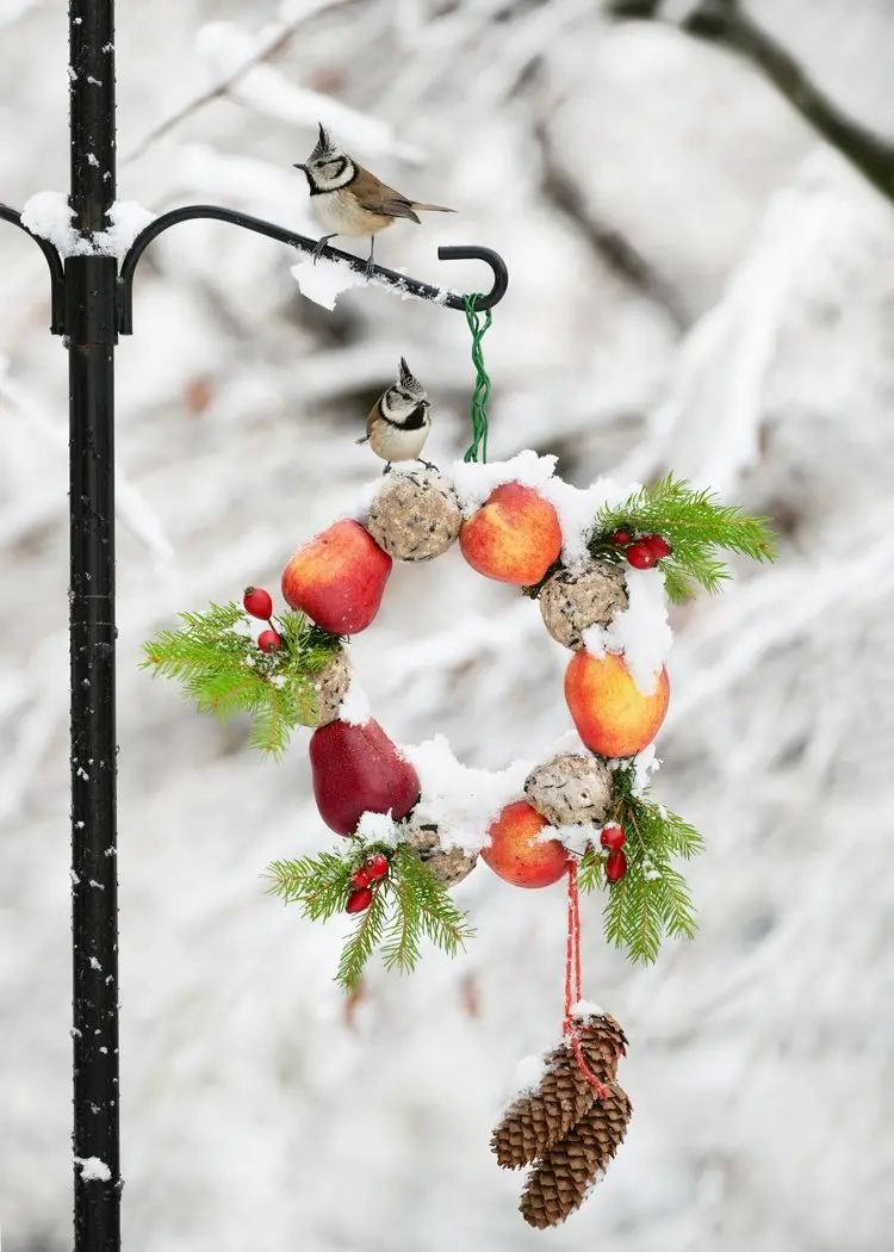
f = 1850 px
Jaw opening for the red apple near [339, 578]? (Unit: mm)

70

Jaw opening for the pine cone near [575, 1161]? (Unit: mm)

38

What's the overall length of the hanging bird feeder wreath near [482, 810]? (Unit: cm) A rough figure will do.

61

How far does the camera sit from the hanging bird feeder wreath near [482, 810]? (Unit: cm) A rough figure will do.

126

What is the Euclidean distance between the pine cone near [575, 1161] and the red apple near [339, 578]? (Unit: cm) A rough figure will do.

42

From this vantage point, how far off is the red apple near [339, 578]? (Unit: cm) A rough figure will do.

121

